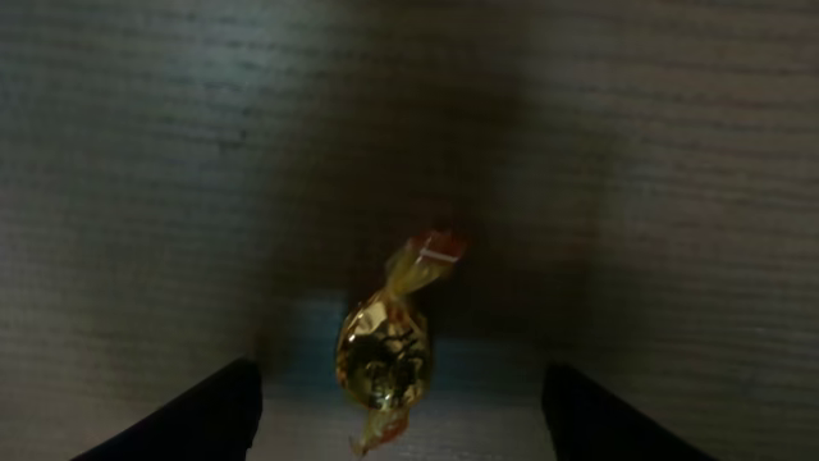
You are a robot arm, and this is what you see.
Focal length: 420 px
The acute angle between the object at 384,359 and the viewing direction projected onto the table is 14 degrees.
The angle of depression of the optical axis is 70 degrees.
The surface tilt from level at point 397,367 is 8 degrees.
